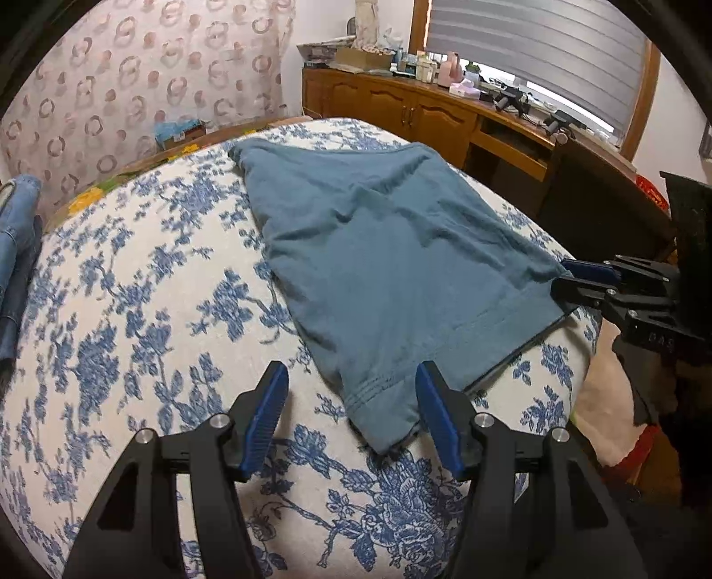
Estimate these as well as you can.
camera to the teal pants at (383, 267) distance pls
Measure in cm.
About 17.6 centimetres

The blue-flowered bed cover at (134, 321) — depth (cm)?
About 14.2 centimetres

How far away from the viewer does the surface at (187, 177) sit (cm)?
About 25.9 centimetres

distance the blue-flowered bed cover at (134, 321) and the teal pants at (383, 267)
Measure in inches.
About 6.9 inches

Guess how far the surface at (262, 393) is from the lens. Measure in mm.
About 89 millimetres

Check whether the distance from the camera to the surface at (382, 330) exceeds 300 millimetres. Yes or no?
No

